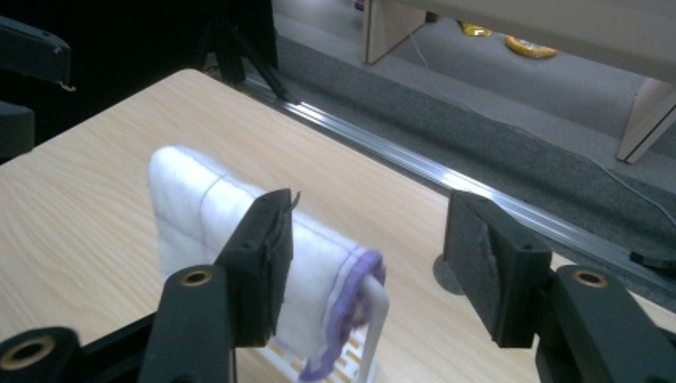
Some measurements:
The photo places the metal floor rail near column 447, row 171 at a depth of 4.2 ft.
Of the two, the spot at pixel column 228, row 34 and the cloth near column 190, row 208, the farther is the spot at pixel column 228, row 34.
In the depth comparison of the spot at pixel column 388, row 55 and the spot at pixel column 466, row 182, the closer one is the spot at pixel column 466, row 182.
From where the picture was taken, the spot at pixel column 117, row 74 is about 3.9 ft away.
Seen from the camera, the spot at pixel column 227, row 75 lies at a depth of 5.3 ft.
